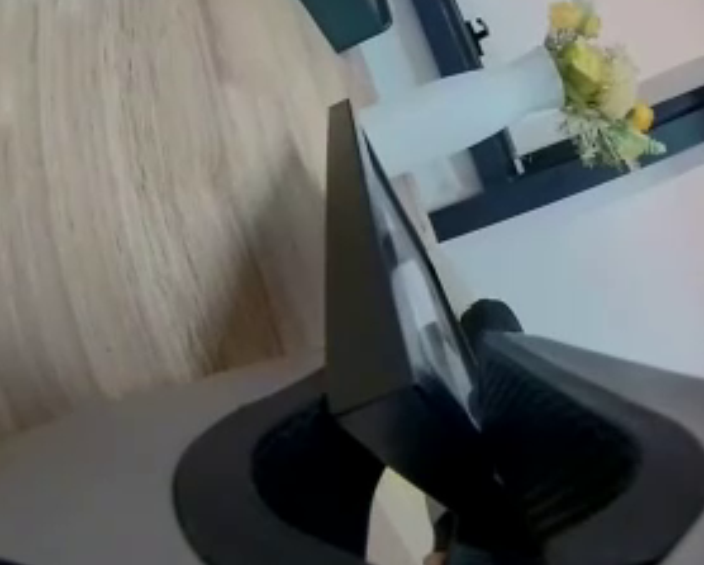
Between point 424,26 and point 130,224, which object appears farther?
point 424,26

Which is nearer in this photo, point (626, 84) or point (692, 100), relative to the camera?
point (626, 84)

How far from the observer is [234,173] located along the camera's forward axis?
20.6cm

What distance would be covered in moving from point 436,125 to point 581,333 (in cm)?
77.0

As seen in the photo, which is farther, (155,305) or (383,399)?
(155,305)

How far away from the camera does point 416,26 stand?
2.520 ft

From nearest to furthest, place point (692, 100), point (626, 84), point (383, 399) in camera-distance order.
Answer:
point (383, 399), point (626, 84), point (692, 100)

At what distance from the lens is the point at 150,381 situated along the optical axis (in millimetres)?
138

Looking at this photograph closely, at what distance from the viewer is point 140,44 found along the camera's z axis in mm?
154

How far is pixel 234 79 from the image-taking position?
0.721 ft

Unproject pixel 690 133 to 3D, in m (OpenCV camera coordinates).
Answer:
(0.749, -0.290, 0.597)

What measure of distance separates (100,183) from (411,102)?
327 mm

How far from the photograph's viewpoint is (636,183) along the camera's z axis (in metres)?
0.735

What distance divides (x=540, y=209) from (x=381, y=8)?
0.642 metres

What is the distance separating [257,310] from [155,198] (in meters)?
0.073

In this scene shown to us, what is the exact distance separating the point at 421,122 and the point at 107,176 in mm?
318

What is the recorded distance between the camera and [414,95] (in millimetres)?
373

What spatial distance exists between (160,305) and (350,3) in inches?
14.68

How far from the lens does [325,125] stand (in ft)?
1.093

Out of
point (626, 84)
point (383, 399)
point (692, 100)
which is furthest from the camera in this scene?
point (692, 100)

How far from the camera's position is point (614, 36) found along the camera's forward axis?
2.180 ft

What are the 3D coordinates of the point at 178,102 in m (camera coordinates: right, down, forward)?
(-0.090, -0.084, 0.175)

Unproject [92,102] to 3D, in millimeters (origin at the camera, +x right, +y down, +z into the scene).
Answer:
(-106, -62, 131)
